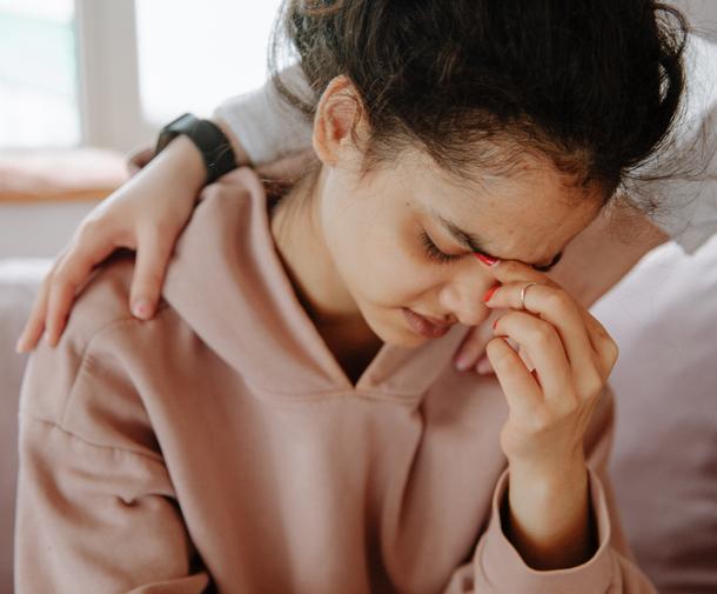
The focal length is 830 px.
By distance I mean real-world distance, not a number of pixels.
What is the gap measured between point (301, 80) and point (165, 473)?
41cm

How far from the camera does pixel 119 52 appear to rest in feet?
8.54

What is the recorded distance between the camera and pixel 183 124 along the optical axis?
972 mm

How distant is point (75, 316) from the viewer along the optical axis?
2.64 ft

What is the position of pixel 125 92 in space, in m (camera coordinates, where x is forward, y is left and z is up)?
(2.68, 0.75, 0.66)

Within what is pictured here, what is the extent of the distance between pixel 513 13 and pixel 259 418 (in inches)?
19.5

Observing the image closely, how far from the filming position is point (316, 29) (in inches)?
29.4

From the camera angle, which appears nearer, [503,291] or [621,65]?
[621,65]

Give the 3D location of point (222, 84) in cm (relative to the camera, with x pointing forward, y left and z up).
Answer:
(271, 44, 69)

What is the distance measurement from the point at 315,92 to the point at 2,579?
0.72m

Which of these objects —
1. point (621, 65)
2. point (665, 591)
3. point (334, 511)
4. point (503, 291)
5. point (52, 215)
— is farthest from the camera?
point (52, 215)

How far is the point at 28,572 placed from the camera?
0.78 metres

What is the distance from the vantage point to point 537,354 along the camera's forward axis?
28.8 inches

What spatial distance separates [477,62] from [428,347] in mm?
386

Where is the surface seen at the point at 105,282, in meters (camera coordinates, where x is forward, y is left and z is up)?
(0.83, 0.25, 0.01)

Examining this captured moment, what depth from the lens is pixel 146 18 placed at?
8.51ft

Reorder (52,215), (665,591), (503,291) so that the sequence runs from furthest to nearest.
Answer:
(52,215)
(665,591)
(503,291)

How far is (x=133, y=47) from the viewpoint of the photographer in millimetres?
2611

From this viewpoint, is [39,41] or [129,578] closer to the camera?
[129,578]

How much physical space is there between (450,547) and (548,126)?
0.53 m

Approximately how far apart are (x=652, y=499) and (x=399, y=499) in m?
0.41

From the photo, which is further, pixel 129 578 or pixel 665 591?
pixel 665 591

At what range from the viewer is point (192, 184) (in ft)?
3.00
